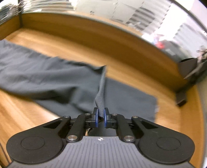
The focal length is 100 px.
What depth would a depth sensor at the camera report for the raised wooden wall near [103, 37] in m? A rough figure will do.
0.34
What depth would a depth sensor at the camera report for pixel [57, 109] in m? A rough figure will do.
0.19
What depth would a depth sensor at the camera report for pixel [59, 15] in m? A rough figure will do.
0.31
What depth would a depth sensor at the camera report for pixel [119, 122] in m? A rough figure will do.
0.08
What depth would a depth sensor at the camera report for pixel [162, 123] in m? A rough figure will do.
0.25
What depth would a depth sensor at the camera report for pixel [88, 22] in m? A rough figure will do.
0.31
What is the distance between the camera and pixel [175, 92] in m? A rough figure will do.
0.37
